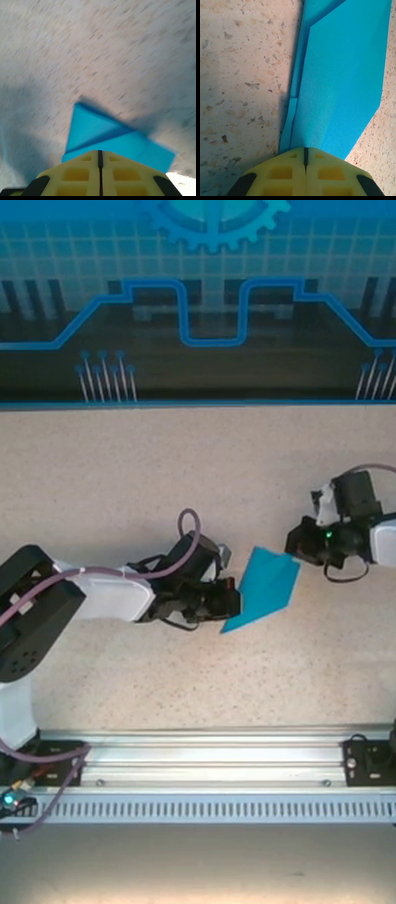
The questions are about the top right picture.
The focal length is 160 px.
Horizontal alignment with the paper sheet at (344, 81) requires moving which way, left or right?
right
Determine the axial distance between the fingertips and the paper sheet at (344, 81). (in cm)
3.5 centimetres
